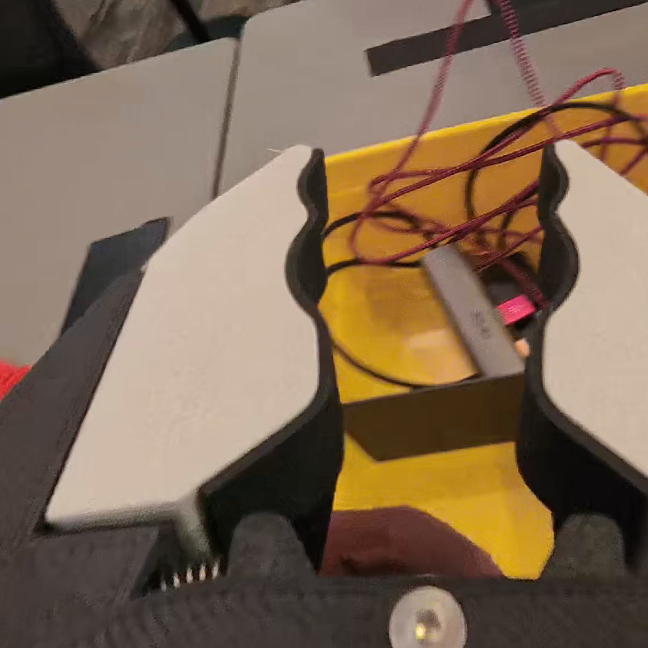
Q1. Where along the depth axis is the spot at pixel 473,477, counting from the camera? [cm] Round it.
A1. Its depth is about 34 centimetres.

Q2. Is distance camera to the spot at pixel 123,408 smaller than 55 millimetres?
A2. no

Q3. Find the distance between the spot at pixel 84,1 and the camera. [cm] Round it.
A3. Approximately 257 centimetres.

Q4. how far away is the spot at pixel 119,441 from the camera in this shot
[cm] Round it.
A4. I'd say 8 centimetres.

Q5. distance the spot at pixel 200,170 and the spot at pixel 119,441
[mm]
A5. It comes to 531 millimetres.

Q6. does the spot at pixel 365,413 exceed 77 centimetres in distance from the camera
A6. no

